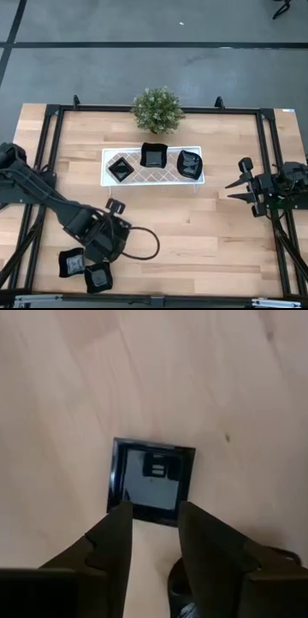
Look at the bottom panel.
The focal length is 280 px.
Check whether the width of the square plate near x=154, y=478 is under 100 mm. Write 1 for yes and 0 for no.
1
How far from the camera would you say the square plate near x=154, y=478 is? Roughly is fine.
9 in.
